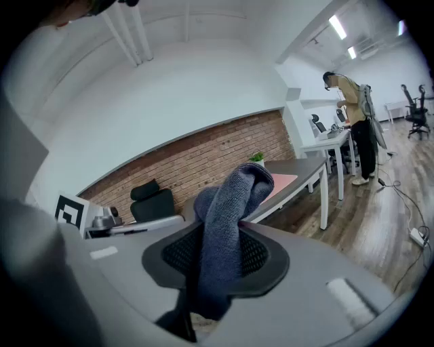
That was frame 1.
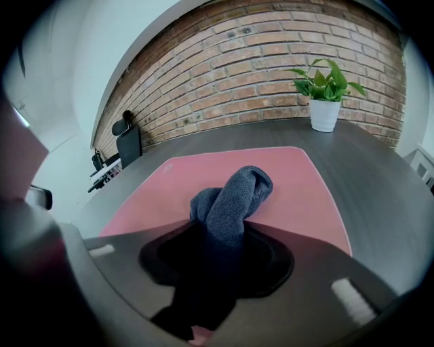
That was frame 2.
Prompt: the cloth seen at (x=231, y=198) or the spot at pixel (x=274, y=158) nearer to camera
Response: the cloth seen at (x=231, y=198)

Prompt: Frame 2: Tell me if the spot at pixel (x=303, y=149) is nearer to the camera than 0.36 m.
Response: yes

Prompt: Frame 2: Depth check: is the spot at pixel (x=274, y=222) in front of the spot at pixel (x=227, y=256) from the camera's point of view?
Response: no

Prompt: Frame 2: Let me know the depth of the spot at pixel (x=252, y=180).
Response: 0.098 m

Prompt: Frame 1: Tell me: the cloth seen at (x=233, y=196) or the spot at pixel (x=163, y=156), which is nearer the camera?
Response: the cloth seen at (x=233, y=196)

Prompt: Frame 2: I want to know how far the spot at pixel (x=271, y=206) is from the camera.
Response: 0.115 m

